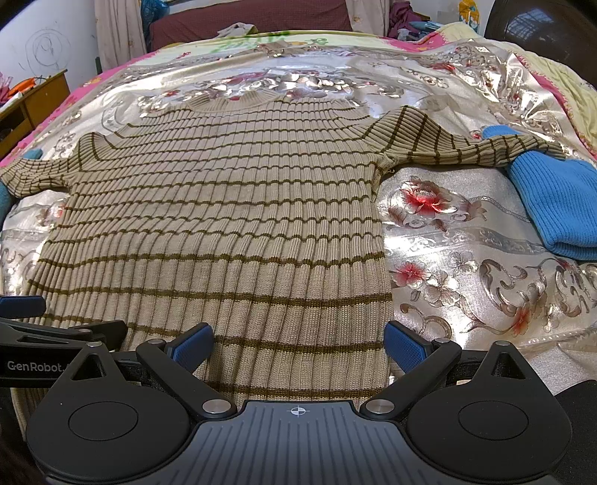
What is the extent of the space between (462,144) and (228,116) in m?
0.321

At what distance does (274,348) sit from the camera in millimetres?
154

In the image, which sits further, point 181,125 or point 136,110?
point 136,110

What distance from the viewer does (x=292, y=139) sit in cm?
30.4

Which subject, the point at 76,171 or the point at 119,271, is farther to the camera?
the point at 76,171

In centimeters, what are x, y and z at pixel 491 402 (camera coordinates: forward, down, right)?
(4.9, 3.5, 4.7)

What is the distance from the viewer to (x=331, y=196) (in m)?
0.238

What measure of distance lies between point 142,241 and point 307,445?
20.6 cm

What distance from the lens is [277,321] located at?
16.1 cm

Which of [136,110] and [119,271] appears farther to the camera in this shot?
[136,110]

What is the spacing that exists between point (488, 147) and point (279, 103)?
294 mm

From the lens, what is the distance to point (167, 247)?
19.5 centimetres

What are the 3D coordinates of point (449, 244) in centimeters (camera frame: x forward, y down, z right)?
(20.0, -1.1, 12.0)

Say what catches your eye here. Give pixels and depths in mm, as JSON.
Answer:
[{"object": "floral cloth", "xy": [466, 257], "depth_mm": 188}]

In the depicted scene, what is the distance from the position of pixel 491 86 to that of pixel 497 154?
1.588 ft

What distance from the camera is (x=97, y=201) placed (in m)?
0.252

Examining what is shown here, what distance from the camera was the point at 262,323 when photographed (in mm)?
161

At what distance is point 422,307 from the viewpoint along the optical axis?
0.171 m
